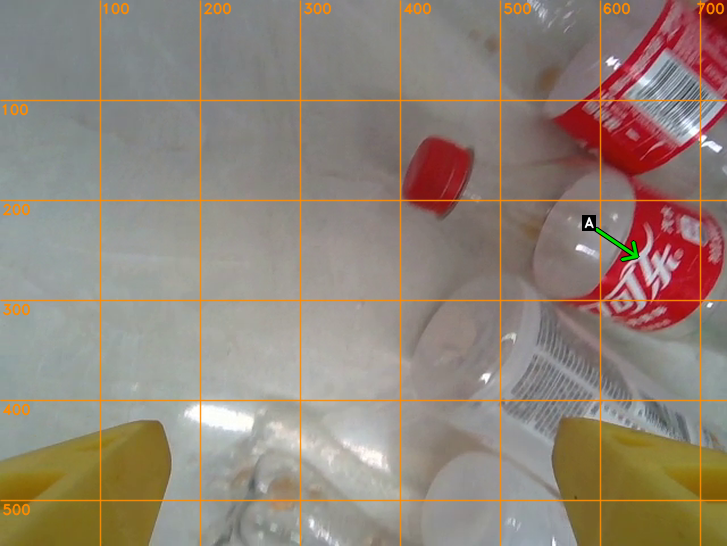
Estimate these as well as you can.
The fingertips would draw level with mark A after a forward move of 9 centimeters.
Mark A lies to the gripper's right.
